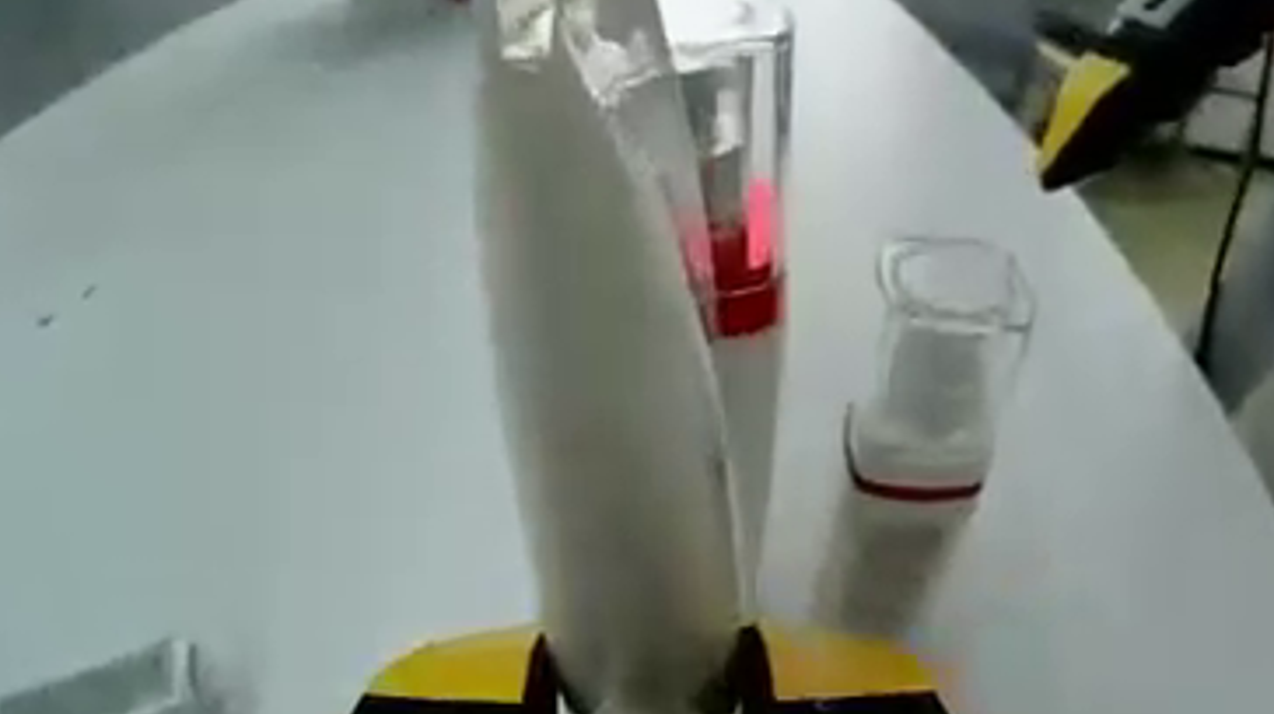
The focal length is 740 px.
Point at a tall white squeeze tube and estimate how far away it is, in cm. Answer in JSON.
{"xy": [589, 169], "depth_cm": 6.8}
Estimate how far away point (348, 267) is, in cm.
36.7
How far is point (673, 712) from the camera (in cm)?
9.9
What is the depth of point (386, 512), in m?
0.237
